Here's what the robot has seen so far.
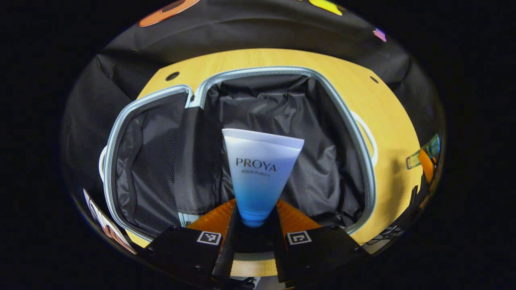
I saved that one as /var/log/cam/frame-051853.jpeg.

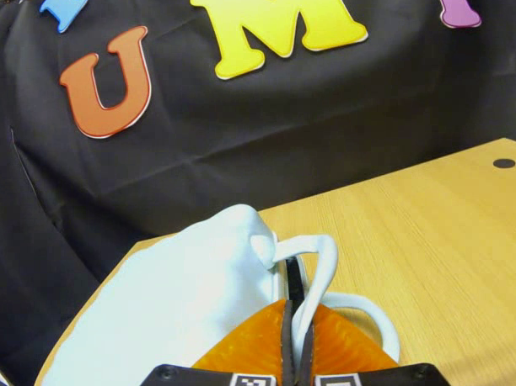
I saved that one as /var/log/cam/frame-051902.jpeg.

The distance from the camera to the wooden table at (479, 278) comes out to 20.3 cm.
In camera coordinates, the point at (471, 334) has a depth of 15.3 cm.
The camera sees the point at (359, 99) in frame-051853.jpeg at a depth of 26.6 cm.
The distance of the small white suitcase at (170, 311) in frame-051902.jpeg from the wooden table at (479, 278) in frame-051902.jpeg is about 29.8 cm.
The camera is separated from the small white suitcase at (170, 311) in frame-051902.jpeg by 14.9 cm.
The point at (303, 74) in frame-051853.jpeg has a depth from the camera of 19.4 cm.
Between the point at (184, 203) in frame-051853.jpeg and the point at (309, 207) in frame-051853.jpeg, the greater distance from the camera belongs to the point at (309, 207) in frame-051853.jpeg.
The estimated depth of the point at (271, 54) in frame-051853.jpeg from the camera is 33.9 cm.
